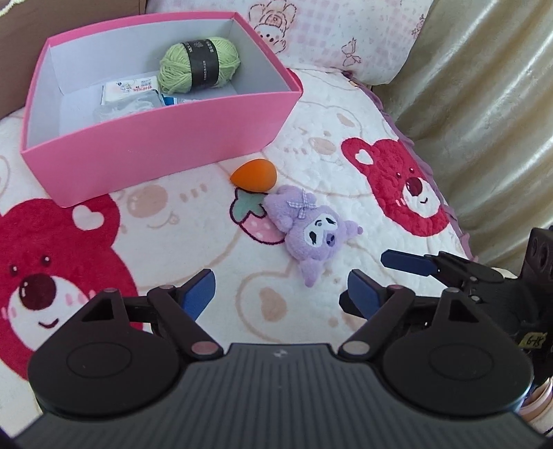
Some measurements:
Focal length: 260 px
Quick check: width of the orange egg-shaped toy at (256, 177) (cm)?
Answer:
3.7 centimetres
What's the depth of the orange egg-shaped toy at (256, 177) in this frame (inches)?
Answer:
11.4 inches
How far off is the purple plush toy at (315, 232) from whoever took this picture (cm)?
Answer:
27.4 centimetres
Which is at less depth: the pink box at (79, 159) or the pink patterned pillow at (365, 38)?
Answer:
the pink box
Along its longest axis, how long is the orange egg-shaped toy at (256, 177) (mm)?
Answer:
53 millimetres
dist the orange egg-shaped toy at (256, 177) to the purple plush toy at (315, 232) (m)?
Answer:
0.091 metres
